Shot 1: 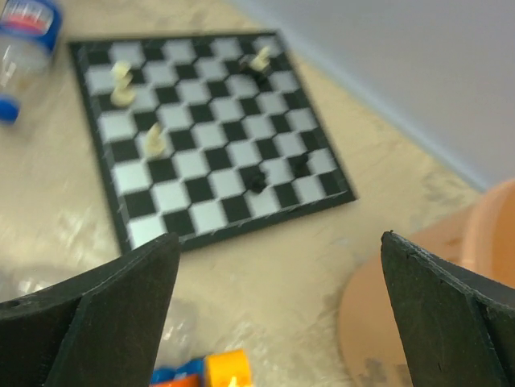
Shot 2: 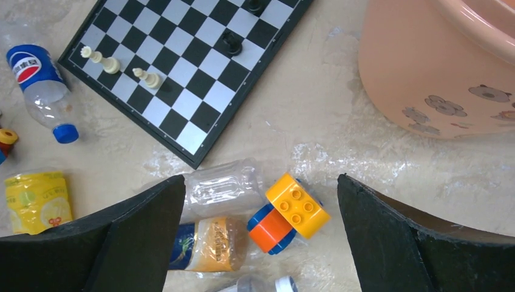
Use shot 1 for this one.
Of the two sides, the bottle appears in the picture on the left.
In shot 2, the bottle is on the left.
